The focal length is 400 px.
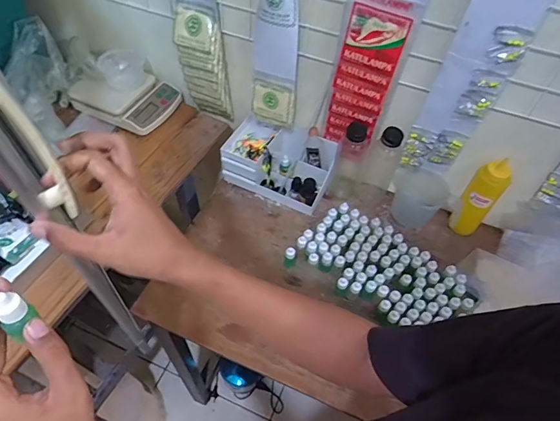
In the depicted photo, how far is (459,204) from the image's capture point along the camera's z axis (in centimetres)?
82.3

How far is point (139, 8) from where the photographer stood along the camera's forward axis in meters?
0.83

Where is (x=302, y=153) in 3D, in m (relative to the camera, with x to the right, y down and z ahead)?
(0.049, -0.126, 0.894)

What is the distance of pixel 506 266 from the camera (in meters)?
0.81

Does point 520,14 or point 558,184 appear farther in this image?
point 558,184

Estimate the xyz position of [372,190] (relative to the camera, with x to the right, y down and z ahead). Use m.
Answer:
(0.216, -0.047, 0.942)

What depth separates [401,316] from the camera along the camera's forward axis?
0.71 m

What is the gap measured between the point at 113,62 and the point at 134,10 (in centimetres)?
13.3

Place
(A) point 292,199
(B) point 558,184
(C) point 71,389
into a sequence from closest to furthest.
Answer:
1. (C) point 71,389
2. (B) point 558,184
3. (A) point 292,199

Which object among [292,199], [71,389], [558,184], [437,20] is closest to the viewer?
[71,389]

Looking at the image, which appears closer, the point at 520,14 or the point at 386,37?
the point at 520,14

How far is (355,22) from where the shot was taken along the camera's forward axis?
0.65 meters

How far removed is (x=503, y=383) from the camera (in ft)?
0.88

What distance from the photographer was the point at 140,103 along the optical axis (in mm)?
897

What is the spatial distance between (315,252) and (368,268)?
10.4 centimetres

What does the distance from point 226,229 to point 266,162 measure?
0.17m

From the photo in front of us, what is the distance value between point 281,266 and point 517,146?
486mm

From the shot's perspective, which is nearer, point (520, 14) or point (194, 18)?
point (520, 14)

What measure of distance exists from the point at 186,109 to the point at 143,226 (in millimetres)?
679

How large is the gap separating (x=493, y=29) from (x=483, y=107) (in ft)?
0.46

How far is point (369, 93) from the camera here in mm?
732

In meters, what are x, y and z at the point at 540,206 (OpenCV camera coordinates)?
(0.508, -0.007, 0.791)

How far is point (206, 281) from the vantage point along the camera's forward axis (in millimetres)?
360
